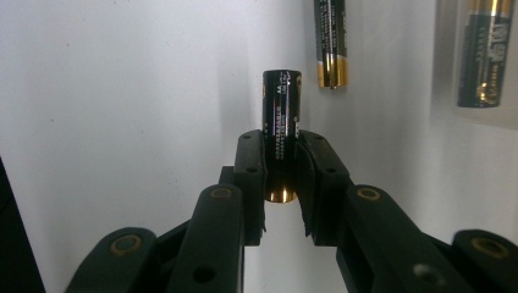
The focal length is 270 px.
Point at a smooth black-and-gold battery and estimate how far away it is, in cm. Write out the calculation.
Location: (330, 54)
Endpoints: (317, 44), (346, 43)
Size in pixels = √((346 − 317)² + (44 − 43)²) = 29 px
Actual size ≈ 1.3 cm
Depth = focal length × actual size ÷ size in pixels = 270 × 1.3 ÷ 29 = 12.1 cm
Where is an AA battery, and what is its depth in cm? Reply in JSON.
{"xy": [488, 26], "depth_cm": 10.1}
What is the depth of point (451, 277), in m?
0.045
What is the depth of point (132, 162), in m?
0.138
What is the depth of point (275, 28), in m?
0.129
